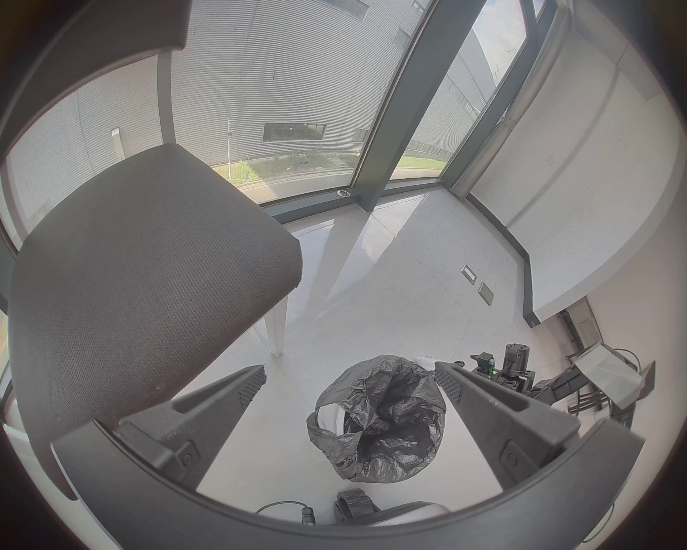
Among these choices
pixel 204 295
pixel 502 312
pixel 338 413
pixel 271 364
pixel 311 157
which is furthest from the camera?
pixel 502 312

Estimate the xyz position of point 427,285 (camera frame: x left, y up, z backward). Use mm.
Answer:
(-411, -51, -857)

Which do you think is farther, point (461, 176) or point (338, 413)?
point (461, 176)

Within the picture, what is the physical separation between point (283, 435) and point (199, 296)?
19.30 inches

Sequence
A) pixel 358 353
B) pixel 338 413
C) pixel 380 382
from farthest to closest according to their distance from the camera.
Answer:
1. pixel 358 353
2. pixel 380 382
3. pixel 338 413

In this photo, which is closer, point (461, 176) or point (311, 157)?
point (311, 157)

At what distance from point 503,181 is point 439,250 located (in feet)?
5.40

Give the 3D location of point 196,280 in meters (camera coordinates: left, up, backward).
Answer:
(0.104, -0.004, -0.109)

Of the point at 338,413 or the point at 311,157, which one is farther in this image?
the point at 311,157

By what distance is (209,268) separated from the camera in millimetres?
117

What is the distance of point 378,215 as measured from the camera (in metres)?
1.06

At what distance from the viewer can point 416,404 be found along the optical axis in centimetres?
31.7

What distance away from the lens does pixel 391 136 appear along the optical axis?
702 mm

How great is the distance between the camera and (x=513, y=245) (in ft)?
5.88

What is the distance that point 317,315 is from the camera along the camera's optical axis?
0.60 metres

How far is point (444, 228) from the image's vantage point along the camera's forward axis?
1275 mm

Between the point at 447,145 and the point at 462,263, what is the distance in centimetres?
115.8

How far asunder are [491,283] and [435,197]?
978 mm

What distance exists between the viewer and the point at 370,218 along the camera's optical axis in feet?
3.32

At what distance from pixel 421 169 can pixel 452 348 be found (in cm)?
149.2

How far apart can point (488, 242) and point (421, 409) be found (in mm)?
1820

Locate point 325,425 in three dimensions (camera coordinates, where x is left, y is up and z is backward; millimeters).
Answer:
(31, -248, -253)

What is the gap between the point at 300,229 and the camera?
31.21 inches
